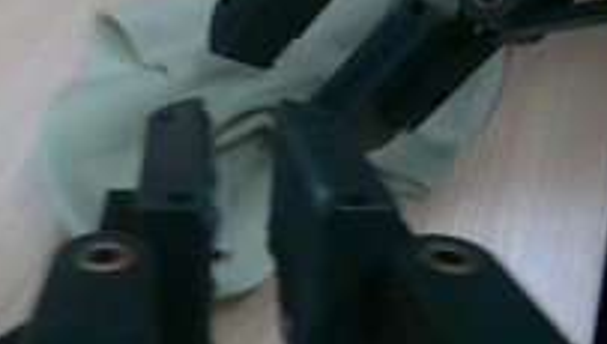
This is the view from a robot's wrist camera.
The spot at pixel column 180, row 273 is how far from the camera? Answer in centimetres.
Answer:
7.1cm
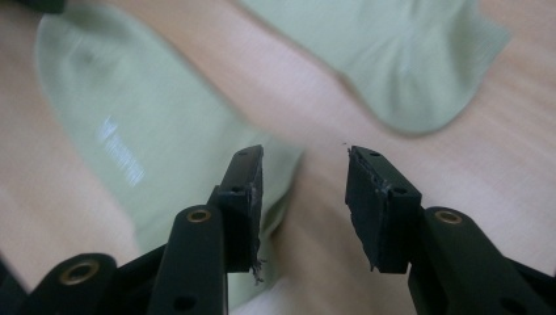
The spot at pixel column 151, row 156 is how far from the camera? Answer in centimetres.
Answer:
15.0cm
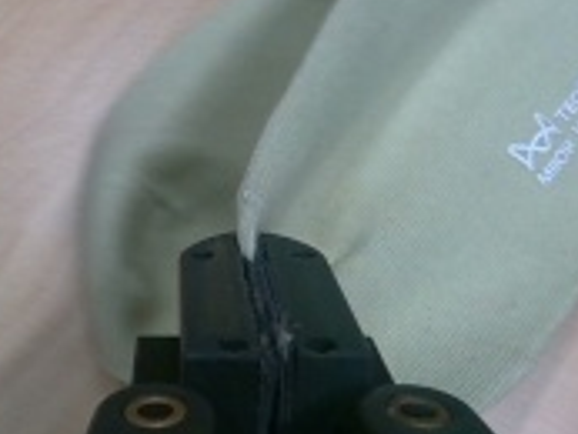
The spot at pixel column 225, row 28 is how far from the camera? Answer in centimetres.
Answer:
18.7cm
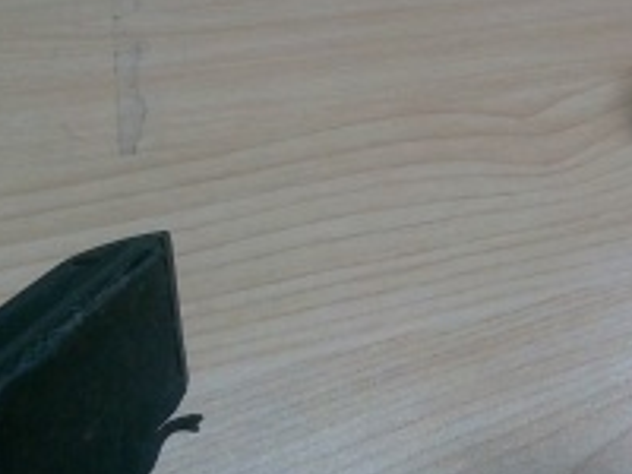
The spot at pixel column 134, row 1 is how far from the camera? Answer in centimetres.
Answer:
29.3cm
